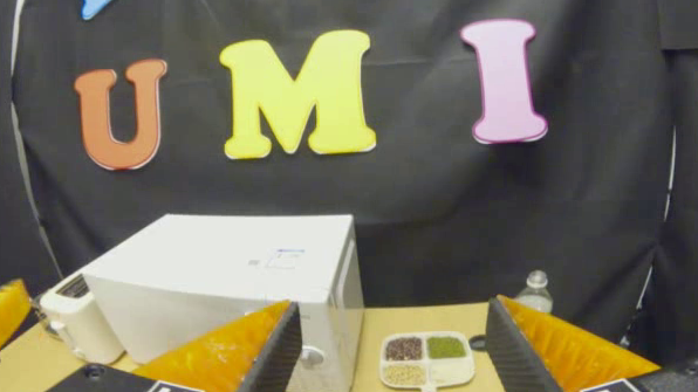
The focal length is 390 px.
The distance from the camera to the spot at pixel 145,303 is 47.3 centimeters.
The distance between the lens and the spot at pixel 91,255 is 85.9 centimeters.
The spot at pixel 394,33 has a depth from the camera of 74.6 centimeters.
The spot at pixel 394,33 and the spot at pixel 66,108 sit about 86.6 centimeters from each other.
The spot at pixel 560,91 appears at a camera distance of 70.1 centimeters.
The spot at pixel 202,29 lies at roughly 79.4 centimeters from the camera.
